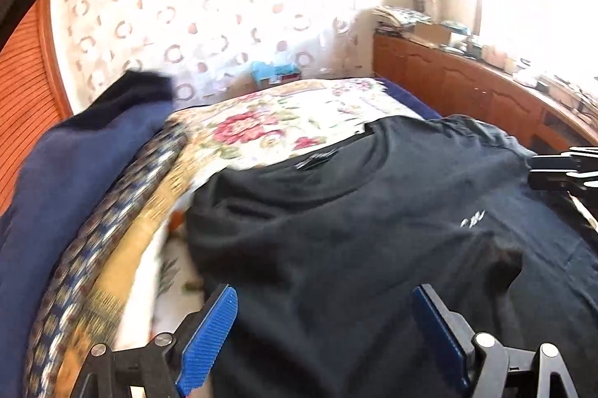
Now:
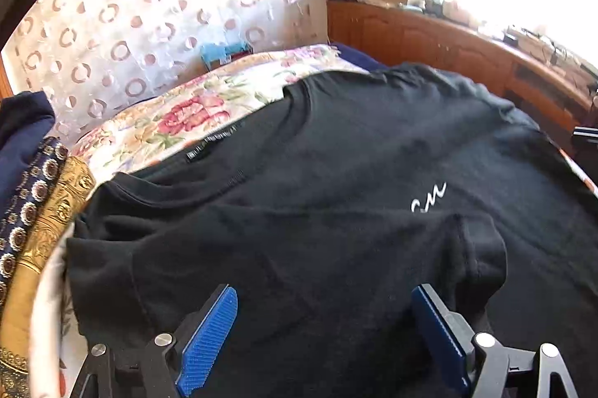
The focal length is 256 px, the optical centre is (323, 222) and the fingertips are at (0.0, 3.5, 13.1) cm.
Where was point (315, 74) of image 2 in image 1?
[389, 117]
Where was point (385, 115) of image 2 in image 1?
[442, 156]
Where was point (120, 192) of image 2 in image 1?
[238, 182]
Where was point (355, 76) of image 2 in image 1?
[418, 122]
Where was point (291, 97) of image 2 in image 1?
[374, 134]
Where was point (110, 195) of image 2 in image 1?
[228, 183]
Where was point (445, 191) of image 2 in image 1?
[483, 215]
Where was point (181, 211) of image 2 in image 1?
[300, 206]
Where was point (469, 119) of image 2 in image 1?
[502, 166]
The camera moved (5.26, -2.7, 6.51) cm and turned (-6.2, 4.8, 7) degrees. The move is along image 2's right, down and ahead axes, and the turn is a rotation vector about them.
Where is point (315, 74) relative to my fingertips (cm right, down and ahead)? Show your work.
In image 1: (389, 117)
Lens distortion: too large to triangulate
Depth ≈ 24.2 cm
Right of the camera ≈ -0.8 cm
Down from the camera ≈ -15.9 cm
Offset = (right, down, depth) − fingertips = (-0.8, -15.9, 24.2) − (0.0, 3.5, 13.1) = (-0.8, -19.4, 11.1) cm
Is that point where the fingertips would close? no
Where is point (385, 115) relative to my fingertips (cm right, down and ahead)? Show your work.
In image 1: (442, 156)
Lens distortion: too large to triangulate
Depth ≈ 21.2 cm
Right of the camera ≈ 5.6 cm
Down from the camera ≈ -9.6 cm
Offset = (right, down, depth) − fingertips = (5.6, -9.6, 21.2) − (0.0, 3.5, 13.1) = (5.6, -13.1, 8.1) cm
Is that point where the fingertips would close? no
